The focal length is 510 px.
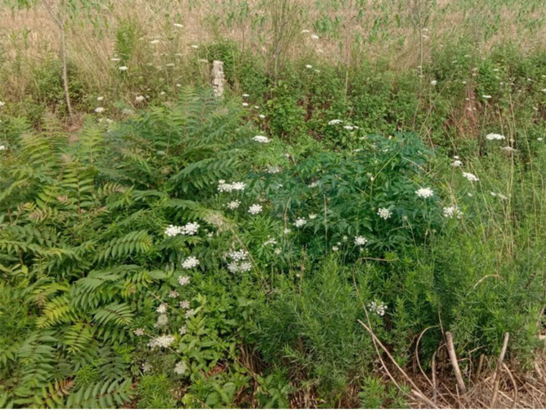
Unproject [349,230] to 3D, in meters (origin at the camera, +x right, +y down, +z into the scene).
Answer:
(0.47, 0.14, 3.15)

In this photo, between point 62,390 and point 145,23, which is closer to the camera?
point 62,390

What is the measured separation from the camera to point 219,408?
2531 mm

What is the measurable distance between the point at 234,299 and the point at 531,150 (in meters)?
4.62

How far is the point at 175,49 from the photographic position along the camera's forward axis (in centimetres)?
687

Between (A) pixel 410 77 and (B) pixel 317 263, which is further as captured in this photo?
(A) pixel 410 77

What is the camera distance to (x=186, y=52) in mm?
6980

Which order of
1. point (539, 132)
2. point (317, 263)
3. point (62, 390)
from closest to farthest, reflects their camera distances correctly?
point (62, 390) < point (317, 263) < point (539, 132)

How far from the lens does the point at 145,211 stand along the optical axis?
3.31m

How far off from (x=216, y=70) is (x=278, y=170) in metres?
3.09

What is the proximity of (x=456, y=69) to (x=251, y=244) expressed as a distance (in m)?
4.98

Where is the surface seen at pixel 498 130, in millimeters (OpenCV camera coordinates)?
(2871, -971, 6527)

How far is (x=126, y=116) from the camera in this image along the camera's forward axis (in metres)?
5.89

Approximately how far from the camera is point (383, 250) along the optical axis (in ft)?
10.6

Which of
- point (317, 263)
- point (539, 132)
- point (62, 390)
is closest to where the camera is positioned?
point (62, 390)

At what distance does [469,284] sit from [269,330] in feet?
3.45

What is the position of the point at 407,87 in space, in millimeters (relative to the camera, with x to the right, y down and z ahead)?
(1768, -1572, 6762)

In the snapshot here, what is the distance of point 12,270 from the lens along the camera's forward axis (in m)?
3.09

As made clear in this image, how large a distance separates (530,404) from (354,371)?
0.89 metres

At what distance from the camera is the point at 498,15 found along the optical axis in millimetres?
9312

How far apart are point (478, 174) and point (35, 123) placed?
4.92 metres

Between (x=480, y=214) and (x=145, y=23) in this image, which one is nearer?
(x=480, y=214)

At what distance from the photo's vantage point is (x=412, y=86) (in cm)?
672
